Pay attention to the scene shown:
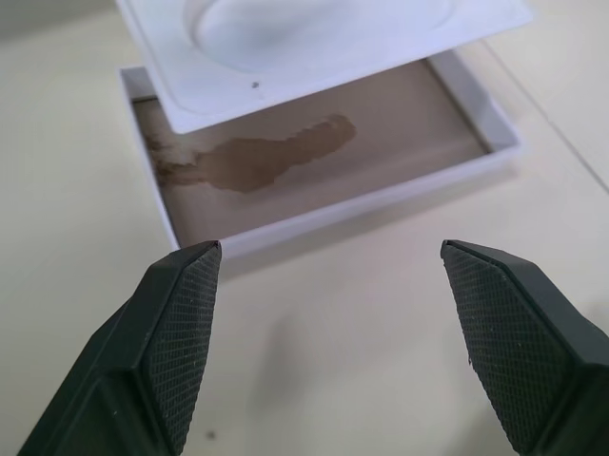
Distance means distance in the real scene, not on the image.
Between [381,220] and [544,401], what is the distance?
0.12 meters

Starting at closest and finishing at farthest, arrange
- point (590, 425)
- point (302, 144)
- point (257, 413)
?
point (590, 425)
point (257, 413)
point (302, 144)

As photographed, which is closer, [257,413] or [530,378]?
[530,378]

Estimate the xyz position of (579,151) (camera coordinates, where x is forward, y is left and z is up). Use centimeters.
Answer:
(21.2, -16.0, 4.4)

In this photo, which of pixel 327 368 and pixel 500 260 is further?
pixel 327 368

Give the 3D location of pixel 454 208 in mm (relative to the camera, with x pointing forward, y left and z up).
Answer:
(188, -77, 10)

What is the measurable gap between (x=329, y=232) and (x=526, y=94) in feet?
0.51

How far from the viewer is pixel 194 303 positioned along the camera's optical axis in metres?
0.08

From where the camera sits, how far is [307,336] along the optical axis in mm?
157

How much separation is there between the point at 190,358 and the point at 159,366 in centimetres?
1.3

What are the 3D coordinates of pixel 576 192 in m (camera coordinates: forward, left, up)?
(0.203, -0.151, 0.019)

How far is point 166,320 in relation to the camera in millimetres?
65

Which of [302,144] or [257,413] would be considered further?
[302,144]

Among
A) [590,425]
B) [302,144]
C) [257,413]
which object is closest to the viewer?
[590,425]

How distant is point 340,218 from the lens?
0.575 ft

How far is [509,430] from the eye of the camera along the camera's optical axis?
0.07 meters

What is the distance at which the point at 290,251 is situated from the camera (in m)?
0.17

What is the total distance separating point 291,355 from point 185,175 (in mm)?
97

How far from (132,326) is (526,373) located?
6.9 centimetres

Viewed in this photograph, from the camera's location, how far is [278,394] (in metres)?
0.15

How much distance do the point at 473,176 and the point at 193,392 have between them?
17.6cm

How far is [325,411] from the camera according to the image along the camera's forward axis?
0.15m

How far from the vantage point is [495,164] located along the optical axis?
0.656 ft
